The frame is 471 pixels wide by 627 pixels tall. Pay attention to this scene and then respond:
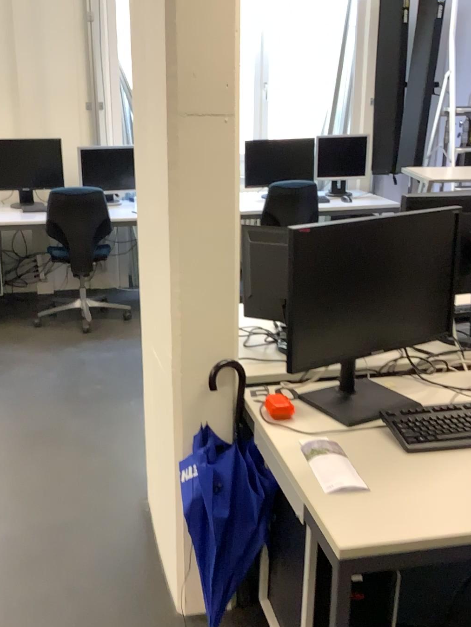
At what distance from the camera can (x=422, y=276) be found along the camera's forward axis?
2.04m

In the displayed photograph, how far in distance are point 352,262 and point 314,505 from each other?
650mm

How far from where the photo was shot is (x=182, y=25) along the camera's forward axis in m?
1.81

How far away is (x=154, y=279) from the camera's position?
2017mm

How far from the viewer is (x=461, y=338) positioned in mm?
2380

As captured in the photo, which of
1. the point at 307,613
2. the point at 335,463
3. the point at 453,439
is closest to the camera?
the point at 307,613

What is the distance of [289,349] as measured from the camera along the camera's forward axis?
190 cm

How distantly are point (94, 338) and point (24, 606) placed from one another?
8.56 feet

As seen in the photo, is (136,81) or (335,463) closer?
(335,463)

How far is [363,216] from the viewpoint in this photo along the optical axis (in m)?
1.89

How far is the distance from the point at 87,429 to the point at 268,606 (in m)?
1.70

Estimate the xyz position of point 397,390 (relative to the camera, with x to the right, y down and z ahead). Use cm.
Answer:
(45, 21, 207)

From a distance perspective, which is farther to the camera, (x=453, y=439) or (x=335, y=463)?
(x=453, y=439)

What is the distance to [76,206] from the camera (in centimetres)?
495

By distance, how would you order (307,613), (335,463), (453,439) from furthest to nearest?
(453,439) → (335,463) → (307,613)

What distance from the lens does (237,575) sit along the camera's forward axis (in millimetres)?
2070

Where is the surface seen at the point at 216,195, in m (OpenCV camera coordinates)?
(-0.05, -0.30, 1.94)

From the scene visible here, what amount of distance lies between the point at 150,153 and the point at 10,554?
4.97ft

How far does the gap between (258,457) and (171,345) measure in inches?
15.3

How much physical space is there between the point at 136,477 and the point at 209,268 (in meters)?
1.40

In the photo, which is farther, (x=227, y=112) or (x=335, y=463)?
(x=227, y=112)

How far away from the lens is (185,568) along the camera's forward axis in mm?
2339

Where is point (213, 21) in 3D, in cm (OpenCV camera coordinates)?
(-5, -70, 182)
